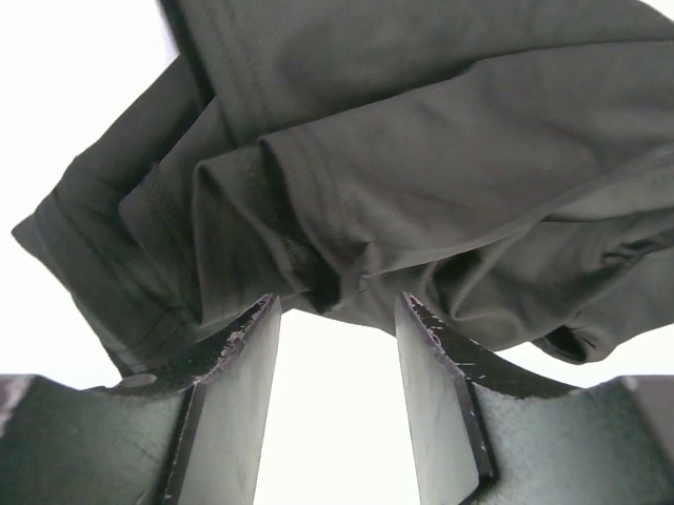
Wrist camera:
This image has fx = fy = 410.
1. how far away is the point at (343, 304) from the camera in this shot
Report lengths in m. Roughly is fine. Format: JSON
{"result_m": 0.17}
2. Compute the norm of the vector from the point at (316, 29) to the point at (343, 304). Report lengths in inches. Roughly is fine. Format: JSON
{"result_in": 4}
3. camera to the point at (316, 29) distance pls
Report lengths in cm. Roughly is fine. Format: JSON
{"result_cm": 16}
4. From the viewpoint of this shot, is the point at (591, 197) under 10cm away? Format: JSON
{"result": false}
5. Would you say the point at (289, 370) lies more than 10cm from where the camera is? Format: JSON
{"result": true}
